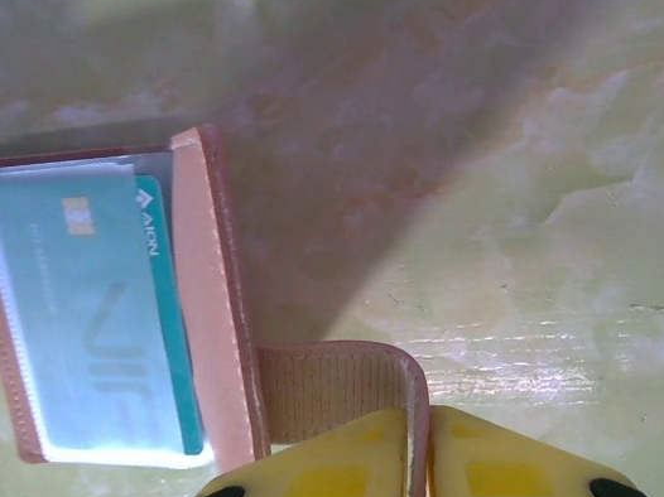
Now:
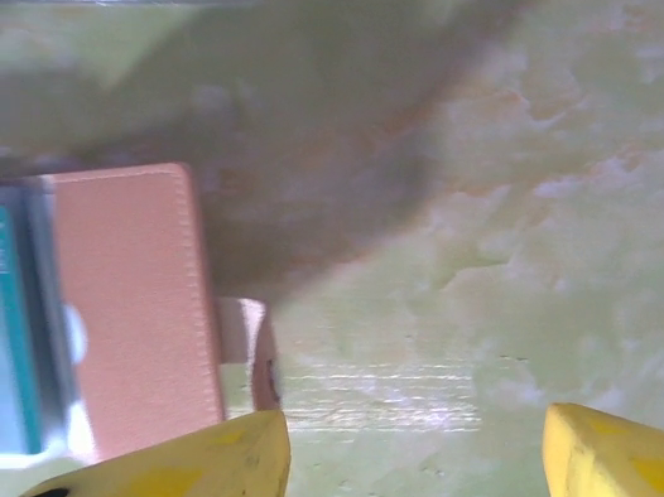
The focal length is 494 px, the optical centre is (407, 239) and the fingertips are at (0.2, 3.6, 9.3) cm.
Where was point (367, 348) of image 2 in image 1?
[453, 305]
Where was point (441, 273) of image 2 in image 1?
[541, 200]
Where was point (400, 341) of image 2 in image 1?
[494, 293]
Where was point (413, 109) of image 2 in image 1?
out of view
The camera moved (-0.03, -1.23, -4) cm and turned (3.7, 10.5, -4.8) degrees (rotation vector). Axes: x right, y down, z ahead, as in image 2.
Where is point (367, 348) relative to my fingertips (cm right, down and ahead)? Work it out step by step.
Same point in image 1: (453, 305)
Lens distortion: small
With the camera's turn undone = (453, 305) rotated by (-3.7, -10.5, 4.8) degrees = (355, 338)
Shift in x = 355 - 367 = -12 px
Pixels from centre = 355 - 407 = -52 px
Depth = (focal length * move right - pixels from centre * move ahead) / shift = (494 * (-0.03) - (-52) * (-4)) / (-12) = (-14.82 - 208) / (-12) = -222.82 / (-12) = 18.6 cm
Right of the camera = (x - centre x) * depth / focal length = (367 - 407) * 18.6 / 494 = -1.5 cm
Down from the camera = (y - centre y) * depth / focal length = (348 - 239) * 18.6 / 494 = 4.1 cm
From the fingertips = (right, down, depth) - fingertips = (-1.5, 4.1, 18.6) - (0.2, 3.6, 9.3) = (-1.7, 0.5, 9.3) cm
Between the fingers? no
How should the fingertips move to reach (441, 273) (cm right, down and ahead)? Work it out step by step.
Same point in image 1: (541, 200)
Lens distortion: small
With the camera's turn undone = (541, 200) rotated by (-3.7, -10.5, 4.8) degrees = (449, 240)
Shift in y = 240 - 273 = -33 px
Pixels from centre = 240 - 239 = 1 px
Depth = (focal length * move down - pixels from centre * move ahead) / shift = (494 * (-1.23) - 1 * (-4)) / (-33) = (-607.62 - (-4)) / (-33) = -603.62 / (-33) = 18.3 cm
Right of the camera = (x - centre x) * depth / focal length = (441 - 407) * 18.3 / 494 = 1.3 cm
Down from the camera = (y - centre y) * depth / focal length = (273 - 239) * 18.3 / 494 = 1.3 cm
From the fingertips = (right, down, depth) - fingertips = (1.3, 1.3, 18.3) - (0.2, 3.6, 9.3) = (1.1, -2.3, 9.0) cm
Between the fingers? no
